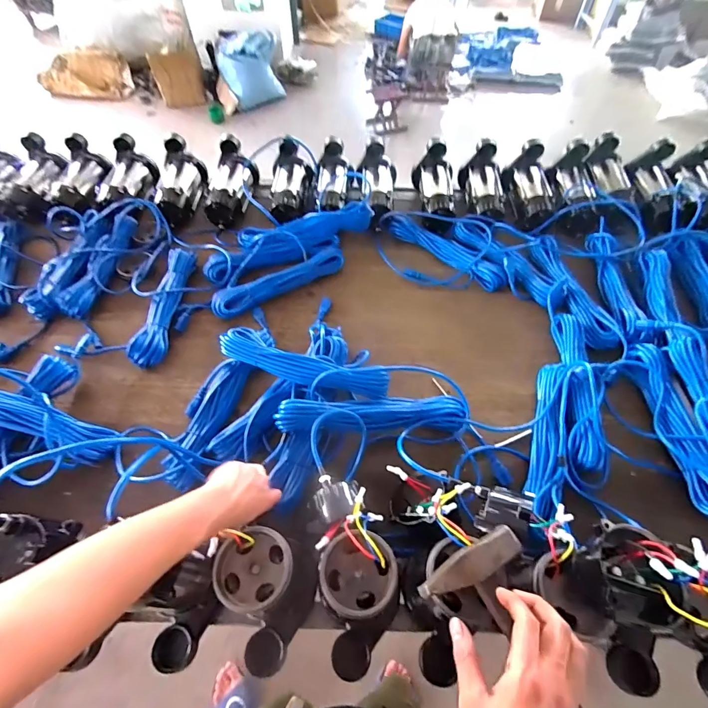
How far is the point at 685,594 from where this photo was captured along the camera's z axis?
0.41 metres

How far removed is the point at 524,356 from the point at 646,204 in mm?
668

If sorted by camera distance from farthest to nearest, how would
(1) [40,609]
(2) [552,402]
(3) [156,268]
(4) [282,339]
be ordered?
1. (3) [156,268]
2. (4) [282,339]
3. (2) [552,402]
4. (1) [40,609]

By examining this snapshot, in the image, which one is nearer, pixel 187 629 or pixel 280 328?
pixel 187 629

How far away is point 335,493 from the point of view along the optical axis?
581mm

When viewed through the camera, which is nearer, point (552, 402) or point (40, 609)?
point (40, 609)

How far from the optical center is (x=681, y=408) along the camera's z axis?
744 mm

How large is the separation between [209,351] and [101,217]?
54.0 centimetres

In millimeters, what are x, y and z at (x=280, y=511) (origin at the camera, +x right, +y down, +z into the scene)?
(-121, 262, 645)

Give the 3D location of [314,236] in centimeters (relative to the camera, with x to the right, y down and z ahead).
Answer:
(-10.6, -31.3, 103.5)

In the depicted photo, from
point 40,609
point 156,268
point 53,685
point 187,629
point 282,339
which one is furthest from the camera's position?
point 53,685

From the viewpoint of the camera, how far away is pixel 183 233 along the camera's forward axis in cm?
116.0

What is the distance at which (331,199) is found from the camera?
3.578ft

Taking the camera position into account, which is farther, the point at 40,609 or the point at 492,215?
the point at 492,215

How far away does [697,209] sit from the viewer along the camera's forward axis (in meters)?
1.03

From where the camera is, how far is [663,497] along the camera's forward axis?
690mm

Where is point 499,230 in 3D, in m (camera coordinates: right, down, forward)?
(0.402, -0.342, 1.074)

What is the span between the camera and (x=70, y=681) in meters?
1.17

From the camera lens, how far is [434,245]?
1068 mm

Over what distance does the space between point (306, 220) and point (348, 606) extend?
0.89m

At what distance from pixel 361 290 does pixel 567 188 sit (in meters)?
0.70

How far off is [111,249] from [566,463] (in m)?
1.17

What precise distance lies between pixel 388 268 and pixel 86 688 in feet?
4.95
